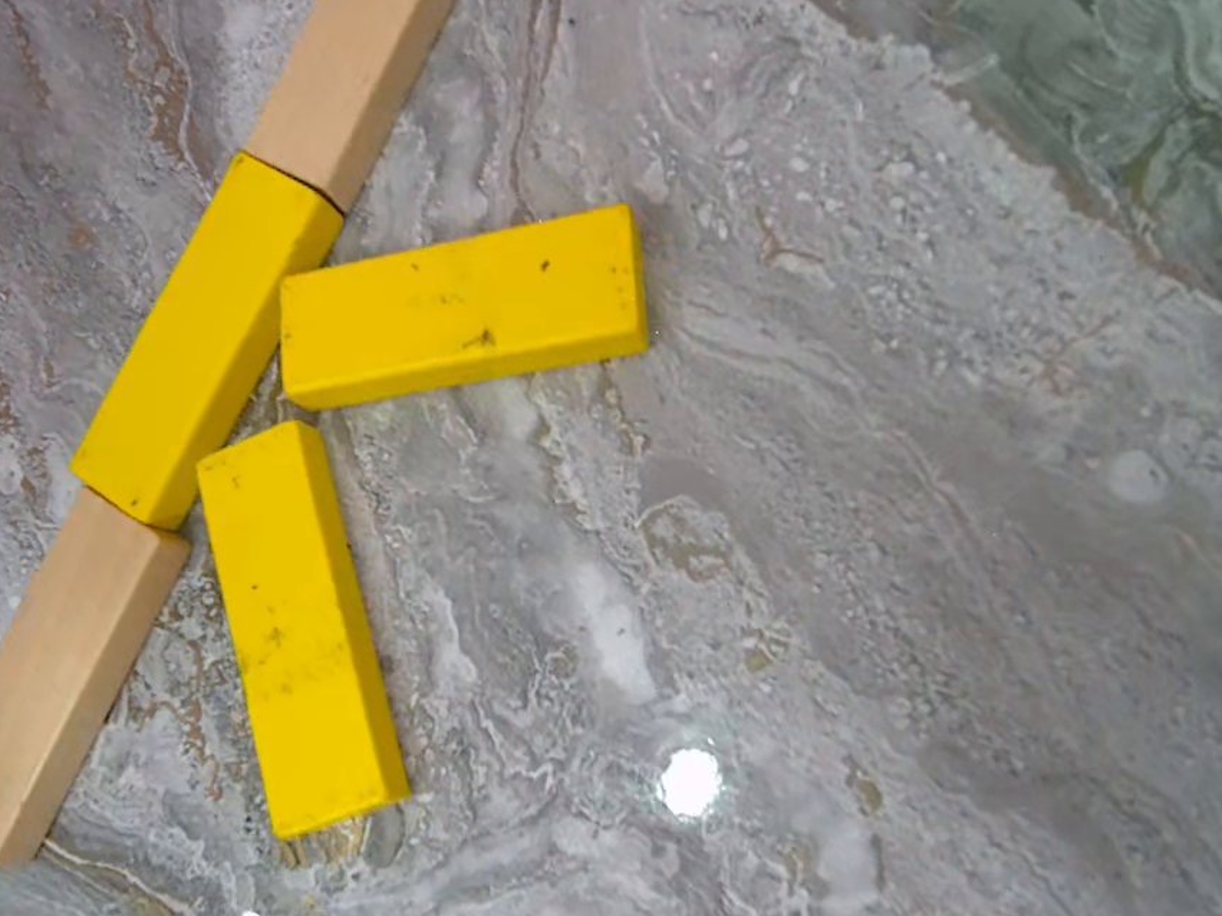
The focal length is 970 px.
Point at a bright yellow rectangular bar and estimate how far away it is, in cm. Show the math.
Pixel: (523, 299)
Edges: (281, 348), (639, 276)
Apparent size = √((639 - 281)² + (348 - 276)²) = 365 px
Physical size ≈ 9.0 cm
Distance = focal length × physical size / apparent size = 970 × 9.0 / 365 = 23.9 cm
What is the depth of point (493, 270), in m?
0.23
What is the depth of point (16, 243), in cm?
29.0
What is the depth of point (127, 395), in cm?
25.3
